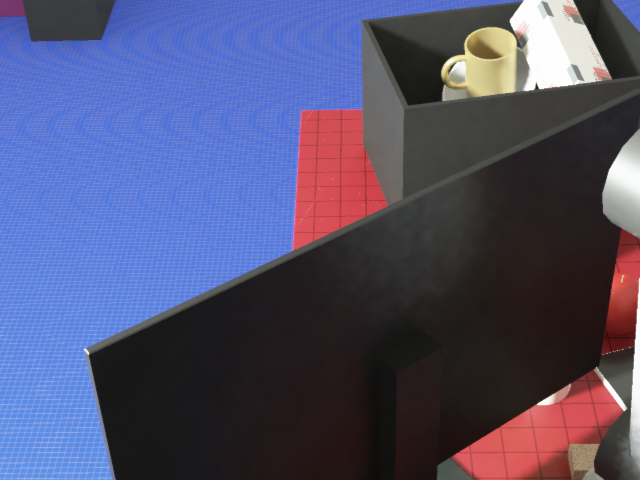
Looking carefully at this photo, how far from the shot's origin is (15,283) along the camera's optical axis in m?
3.031

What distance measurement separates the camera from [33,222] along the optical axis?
3242mm

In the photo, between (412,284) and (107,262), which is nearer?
(412,284)

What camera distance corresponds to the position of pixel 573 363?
128.7 cm

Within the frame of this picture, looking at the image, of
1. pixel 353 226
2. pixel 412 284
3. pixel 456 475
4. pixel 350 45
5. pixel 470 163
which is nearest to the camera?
pixel 353 226

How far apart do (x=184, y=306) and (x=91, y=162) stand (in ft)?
8.784

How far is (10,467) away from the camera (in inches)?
99.61

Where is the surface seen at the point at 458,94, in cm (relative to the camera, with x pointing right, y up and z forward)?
(21.0, 22.0, 173.9)

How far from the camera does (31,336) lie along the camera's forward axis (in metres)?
2.866

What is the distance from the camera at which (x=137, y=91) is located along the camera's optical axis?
12.456 feet

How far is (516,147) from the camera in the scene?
103.3 cm

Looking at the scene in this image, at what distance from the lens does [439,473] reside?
1.293 metres

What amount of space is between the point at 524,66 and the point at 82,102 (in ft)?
7.634

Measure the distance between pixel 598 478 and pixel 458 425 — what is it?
0.174 meters

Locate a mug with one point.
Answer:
(486, 70)

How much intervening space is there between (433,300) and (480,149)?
550 mm

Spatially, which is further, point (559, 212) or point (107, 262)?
point (107, 262)

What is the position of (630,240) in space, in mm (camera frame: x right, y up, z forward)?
(440, -1, 1629)
